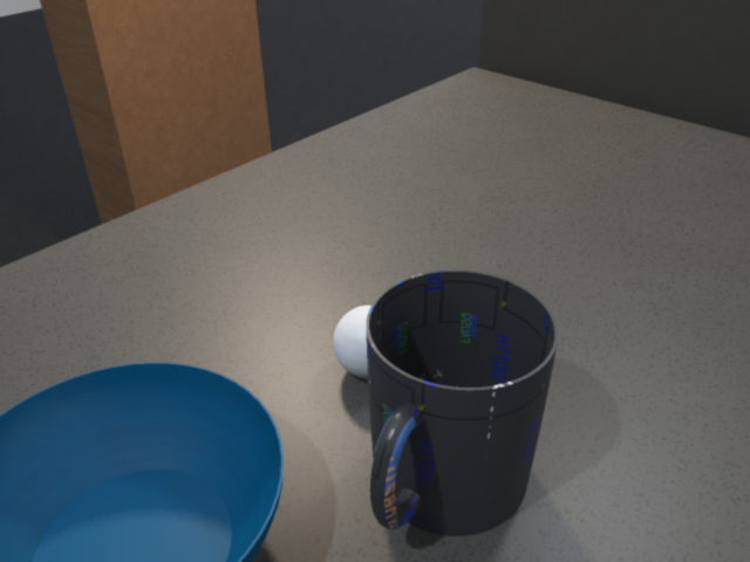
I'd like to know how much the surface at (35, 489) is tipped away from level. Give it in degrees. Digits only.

51

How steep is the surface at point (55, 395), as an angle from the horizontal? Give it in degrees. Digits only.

80

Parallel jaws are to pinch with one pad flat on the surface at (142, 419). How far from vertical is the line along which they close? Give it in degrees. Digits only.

56

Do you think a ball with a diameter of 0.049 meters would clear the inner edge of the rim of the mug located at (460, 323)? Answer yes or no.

Yes

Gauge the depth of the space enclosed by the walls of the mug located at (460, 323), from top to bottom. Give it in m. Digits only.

0.089

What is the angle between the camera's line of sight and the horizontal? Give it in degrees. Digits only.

35

